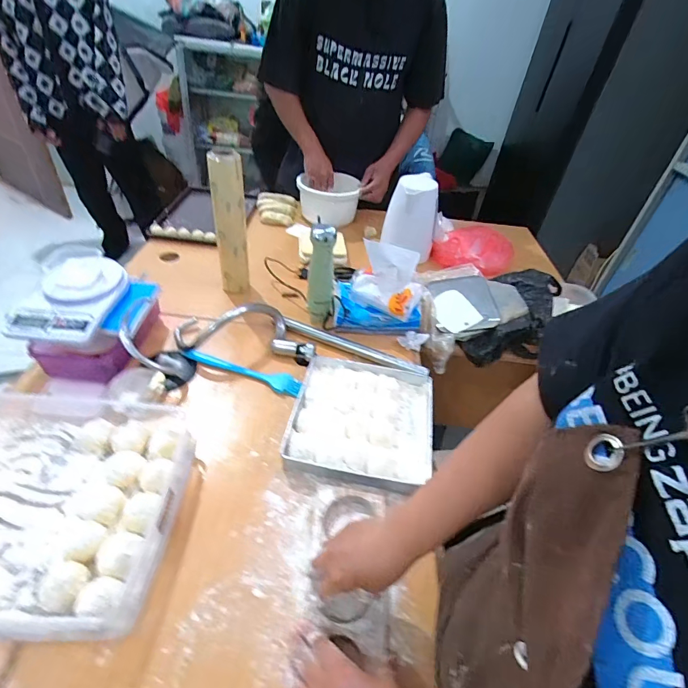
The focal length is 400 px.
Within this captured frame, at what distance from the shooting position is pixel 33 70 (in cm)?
148.2

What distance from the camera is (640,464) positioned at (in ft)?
0.618

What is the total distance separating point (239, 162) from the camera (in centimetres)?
76.7

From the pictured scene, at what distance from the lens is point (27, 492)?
535mm

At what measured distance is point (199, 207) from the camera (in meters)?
1.165

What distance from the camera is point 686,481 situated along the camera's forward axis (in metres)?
0.176

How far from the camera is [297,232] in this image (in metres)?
1.161

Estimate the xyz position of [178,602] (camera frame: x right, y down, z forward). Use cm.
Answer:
(-19.5, 30.5, 46.6)

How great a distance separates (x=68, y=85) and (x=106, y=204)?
23.03 inches

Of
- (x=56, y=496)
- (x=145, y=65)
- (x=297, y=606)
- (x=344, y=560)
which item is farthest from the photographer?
(x=145, y=65)

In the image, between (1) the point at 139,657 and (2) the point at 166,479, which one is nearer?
(1) the point at 139,657

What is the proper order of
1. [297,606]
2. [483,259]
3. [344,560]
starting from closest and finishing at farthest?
[344,560] → [297,606] → [483,259]

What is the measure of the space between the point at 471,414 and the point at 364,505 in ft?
2.283

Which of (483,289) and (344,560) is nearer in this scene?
(344,560)

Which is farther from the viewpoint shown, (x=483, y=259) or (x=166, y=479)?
(x=483, y=259)

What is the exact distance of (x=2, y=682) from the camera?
399mm

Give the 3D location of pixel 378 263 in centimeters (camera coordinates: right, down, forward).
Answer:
(6.8, -16.0, 78.4)

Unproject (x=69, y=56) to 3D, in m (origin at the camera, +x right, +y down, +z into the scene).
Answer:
(-1.030, -1.076, 1.481)

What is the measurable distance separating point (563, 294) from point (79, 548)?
107.8 centimetres

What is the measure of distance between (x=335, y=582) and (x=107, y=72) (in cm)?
191.9

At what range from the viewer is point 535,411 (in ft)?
1.229

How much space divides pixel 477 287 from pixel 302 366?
1.502 feet

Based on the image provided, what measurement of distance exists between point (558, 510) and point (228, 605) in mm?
425
